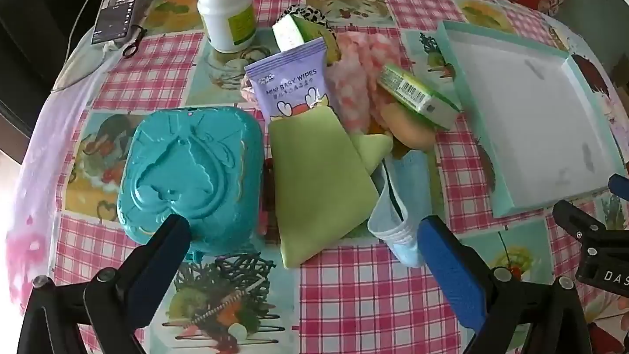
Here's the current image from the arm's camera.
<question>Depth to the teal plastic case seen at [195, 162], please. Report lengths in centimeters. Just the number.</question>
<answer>12.4</answer>
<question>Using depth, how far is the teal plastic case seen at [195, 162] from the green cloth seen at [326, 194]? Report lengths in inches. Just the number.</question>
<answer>3.2</answer>
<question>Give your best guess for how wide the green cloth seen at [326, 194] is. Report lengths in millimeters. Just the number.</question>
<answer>60</answer>
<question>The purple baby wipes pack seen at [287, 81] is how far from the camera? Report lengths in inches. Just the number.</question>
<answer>7.3</answer>
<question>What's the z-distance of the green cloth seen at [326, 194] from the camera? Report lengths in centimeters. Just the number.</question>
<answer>16.4</answer>
